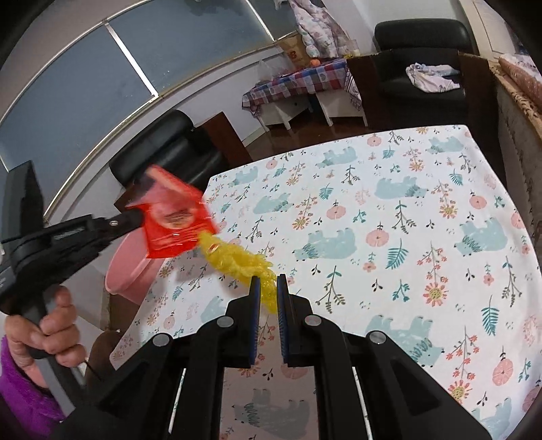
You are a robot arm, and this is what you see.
What depth does the camera see the crumpled yellow plastic wrapper at x=234, y=256 at (m)? Digits only.
=> 0.154
i need the depth for the spot at x=200, y=175
I need it in m. Digits only.
=> 1.229
What depth does the camera see the spot at x=401, y=72 at (m)? Digits only.
=> 0.864
